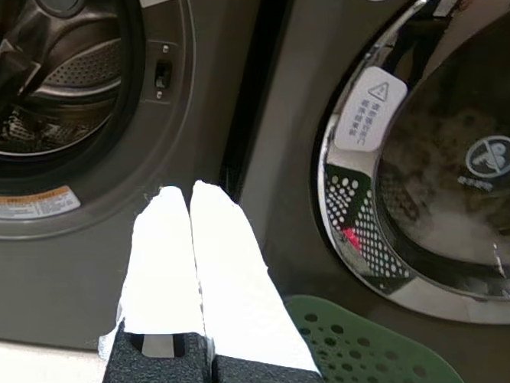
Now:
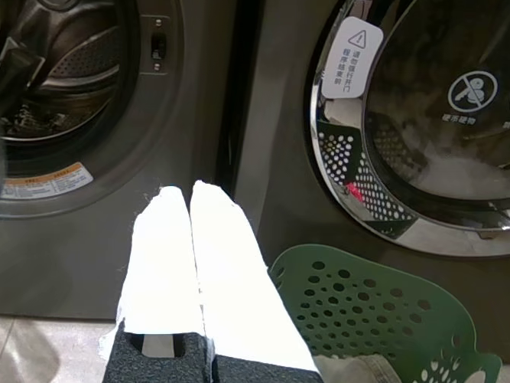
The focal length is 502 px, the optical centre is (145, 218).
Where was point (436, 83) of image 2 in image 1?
[453, 142]
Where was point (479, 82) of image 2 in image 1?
[500, 147]
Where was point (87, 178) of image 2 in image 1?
[74, 203]
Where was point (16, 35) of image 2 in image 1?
[12, 38]
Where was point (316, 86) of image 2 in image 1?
[330, 130]
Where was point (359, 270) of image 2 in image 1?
[353, 327]
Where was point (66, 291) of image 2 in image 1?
[41, 316]
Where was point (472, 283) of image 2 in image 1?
[467, 347]
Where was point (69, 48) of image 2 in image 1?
[68, 56]
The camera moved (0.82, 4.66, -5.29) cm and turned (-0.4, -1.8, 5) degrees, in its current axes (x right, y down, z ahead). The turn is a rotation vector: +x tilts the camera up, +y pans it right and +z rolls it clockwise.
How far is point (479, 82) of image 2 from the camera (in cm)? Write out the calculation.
Same point in image 1: (500, 147)
Lens distortion: too large to triangulate
Depth by eye ≈ 61.8 cm
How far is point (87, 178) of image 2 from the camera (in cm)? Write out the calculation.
Same point in image 1: (74, 203)
Lens distortion: small
Without the rotation = (74, 203) rotated by (0.4, 1.8, -5) degrees = (89, 205)
Parallax in y = 205 − 178 = 27 px
Pixels from centre = 205 − 218 = -13 px
Depth = (focal length × move down − pixels from centre × move ahead) / parallax = (502 × 4.66 − (-13) × (-5.29)) / 27 = (2339.32 − 68.77) / 27 = 2270.55 / 27 = 84.1 cm
